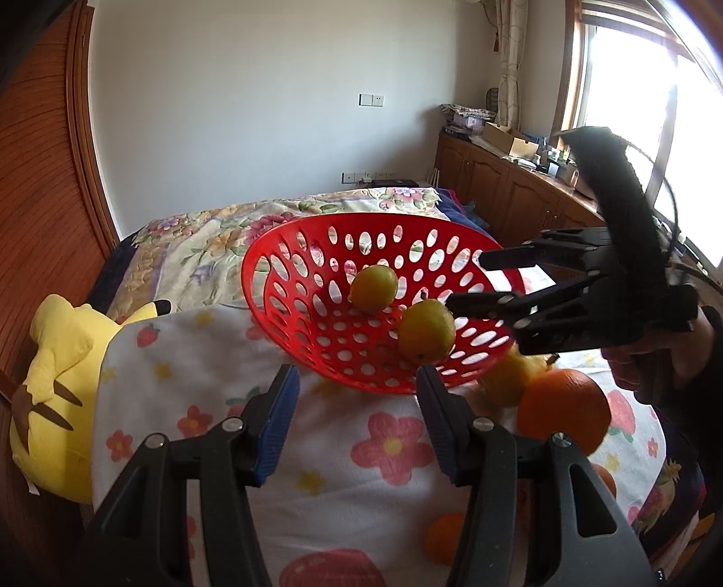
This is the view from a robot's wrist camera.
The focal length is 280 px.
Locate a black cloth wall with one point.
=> I can't answer that: there isn't a black cloth wall in the photo.
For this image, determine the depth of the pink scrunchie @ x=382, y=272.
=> I don't see any pink scrunchie in this image.
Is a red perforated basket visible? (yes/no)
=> yes
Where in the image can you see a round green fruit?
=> x=373, y=288
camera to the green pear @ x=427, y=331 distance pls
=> Roughly 24.1 centimetres from the viewpoint.
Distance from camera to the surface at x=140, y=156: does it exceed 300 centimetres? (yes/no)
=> no
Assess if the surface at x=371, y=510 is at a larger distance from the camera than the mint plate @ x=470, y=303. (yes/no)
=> The camera can't see the mint plate from here.
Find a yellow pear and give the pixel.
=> x=510, y=379
